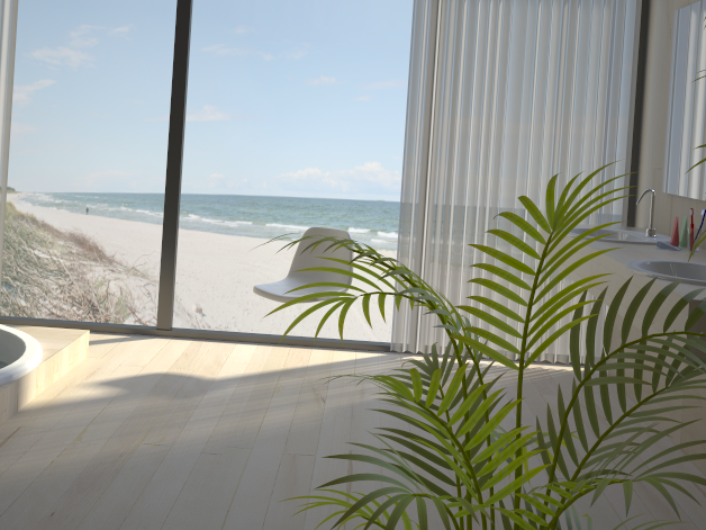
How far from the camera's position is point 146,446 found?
12.1 ft

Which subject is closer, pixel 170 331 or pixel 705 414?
pixel 705 414

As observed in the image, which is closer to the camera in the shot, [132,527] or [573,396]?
[573,396]

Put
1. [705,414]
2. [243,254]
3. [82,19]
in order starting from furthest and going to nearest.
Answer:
[243,254], [82,19], [705,414]

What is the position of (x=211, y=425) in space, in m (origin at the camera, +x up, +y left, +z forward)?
(-0.62, 0.55, 3.97)

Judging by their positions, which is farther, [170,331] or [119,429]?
[170,331]

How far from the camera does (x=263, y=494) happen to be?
3292 millimetres

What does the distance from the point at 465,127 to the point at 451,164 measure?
0.69 feet

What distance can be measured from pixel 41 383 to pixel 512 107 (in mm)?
2678

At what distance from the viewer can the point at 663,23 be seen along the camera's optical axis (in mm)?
4905

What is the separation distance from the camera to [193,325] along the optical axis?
621 inches

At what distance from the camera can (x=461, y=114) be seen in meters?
5.20

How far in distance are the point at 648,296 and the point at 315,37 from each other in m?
12.8

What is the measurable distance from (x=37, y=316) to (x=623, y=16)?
11.9 m

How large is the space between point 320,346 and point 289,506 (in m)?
2.26

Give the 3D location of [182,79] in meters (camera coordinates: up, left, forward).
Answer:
(1.00, 0.92, 5.29)

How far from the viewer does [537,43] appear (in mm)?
5136

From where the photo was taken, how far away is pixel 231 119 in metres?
15.4

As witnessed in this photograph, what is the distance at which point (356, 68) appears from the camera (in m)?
15.4

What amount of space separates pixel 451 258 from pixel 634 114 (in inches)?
49.0

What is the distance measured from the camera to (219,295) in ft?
51.7

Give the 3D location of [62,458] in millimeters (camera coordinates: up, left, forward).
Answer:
(-651, 989, 3493)

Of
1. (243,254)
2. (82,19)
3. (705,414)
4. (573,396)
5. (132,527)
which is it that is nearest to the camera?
(573,396)
